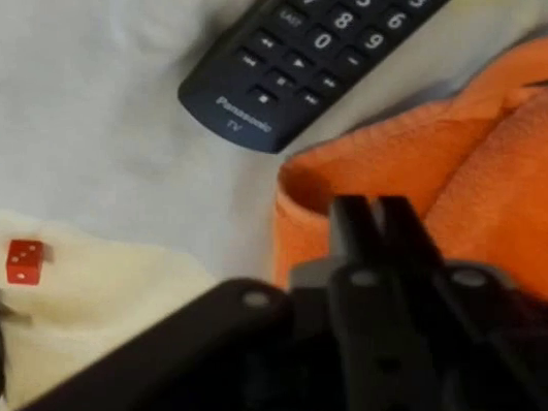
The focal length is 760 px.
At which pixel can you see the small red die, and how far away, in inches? (26, 261), 14 inches
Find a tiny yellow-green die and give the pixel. I don't see any tiny yellow-green die in this image.
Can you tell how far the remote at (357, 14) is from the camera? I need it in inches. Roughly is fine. Depth: 10 inches.
